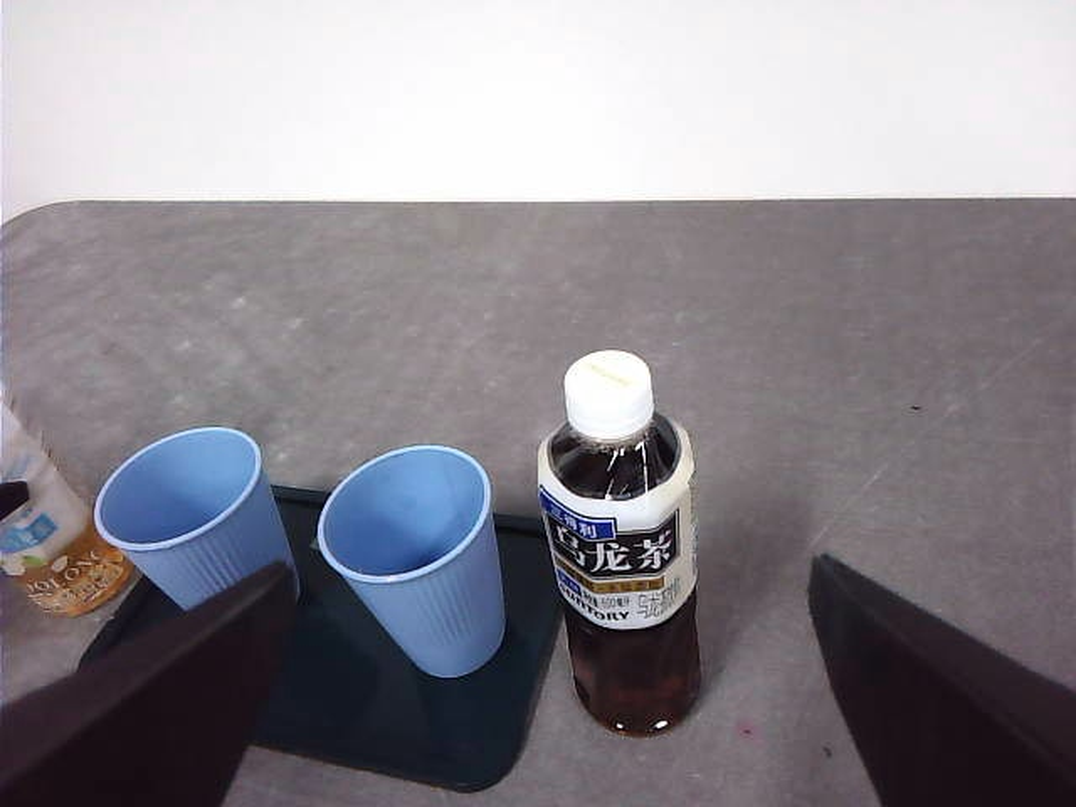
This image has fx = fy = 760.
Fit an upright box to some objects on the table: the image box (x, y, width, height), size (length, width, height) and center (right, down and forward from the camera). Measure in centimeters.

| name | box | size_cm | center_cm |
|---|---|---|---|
| dark tea bottle | [538, 351, 161, 384] | [5.7, 4.6, 20.7] | [3.7, 7.6, 32.4] |

